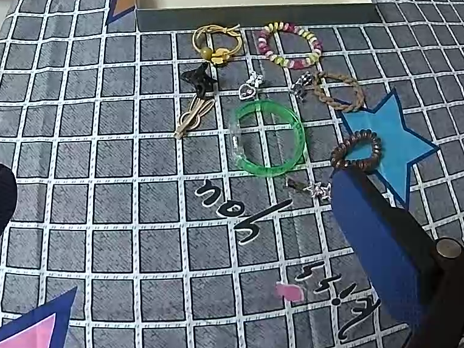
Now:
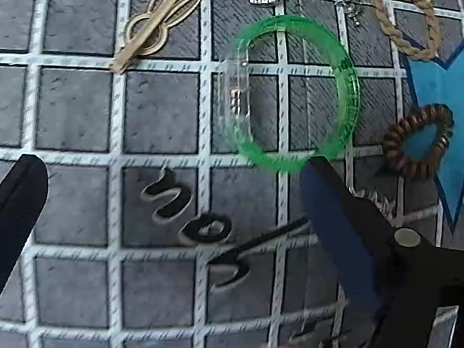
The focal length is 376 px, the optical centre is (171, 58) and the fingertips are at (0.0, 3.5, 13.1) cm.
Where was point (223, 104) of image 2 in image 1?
[231, 148]
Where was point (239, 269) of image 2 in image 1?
[253, 231]
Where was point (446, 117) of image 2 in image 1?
[372, 138]
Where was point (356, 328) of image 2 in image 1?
[346, 274]
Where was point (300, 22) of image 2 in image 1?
[269, 105]
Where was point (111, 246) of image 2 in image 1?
[181, 220]
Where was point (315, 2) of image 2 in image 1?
[276, 94]
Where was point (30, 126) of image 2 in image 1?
[136, 166]
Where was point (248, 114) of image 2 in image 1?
[243, 152]
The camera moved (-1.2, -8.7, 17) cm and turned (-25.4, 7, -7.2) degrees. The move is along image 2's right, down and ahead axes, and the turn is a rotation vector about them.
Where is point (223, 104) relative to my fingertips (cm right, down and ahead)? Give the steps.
In image 1: (231, 148)
Lens distortion: small
With the camera's turn undone = (231, 148) rotated by (25.4, -7, 7.2) degrees = (183, -17)
Shift in y = -17 - 104 = -121 px
Pixels from centre = -17 - 58 = -75 px
Depth = (focal length · move down - pixels from centre · move ahead) / shift = (376 · (-8.7) - (-75) · 17) / (-121) = (-3271.2 - (-1275)) / (-121) = -1996.2 / (-121) = 16.5 cm
Right of the camera = (x - centre x) · depth / focal length = (223 - 171) · 16.5 / 376 = 2.3 cm
Down from the camera = (y - centre y) · depth / focal length = (104 - 58) · 16.5 / 376 = 2.0 cm
Offset = (right, down, depth) - fingertips = (2.3, 2.0, 16.5) - (0.0, 3.5, 13.1) = (2.3, -1.5, 3.4) cm
Is that point where the fingertips would close? no
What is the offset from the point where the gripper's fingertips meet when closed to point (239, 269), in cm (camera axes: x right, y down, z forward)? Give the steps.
In image 1: (253, 231)
Lens distortion: significant, but it mostly cancels in the depth
With the camera's turn undone = (253, 231) rotated by (25.4, -7, 7.2) degrees = (190, 58)
Shift in y = 58 - 269 = -211 px
Pixels from centre = 58 - 58 = 0 px
Depth = (focal length · move down - pixels from centre · move ahead) / shift = (376 · (-8.7) - 0 · 17) / (-211) = (-3271.2 - 0) / (-211) = -3271.2 / (-211) = 15.5 cm
Right of the camera ≈ 3.2 cm
Down from the camera ≈ 9.9 cm
Offset = (right, down, depth) - fingertips = (3.2, 9.9, 15.5) - (0.0, 3.5, 13.1) = (3.2, 6.4, 2.4) cm
Is that point where the fingertips would close? no
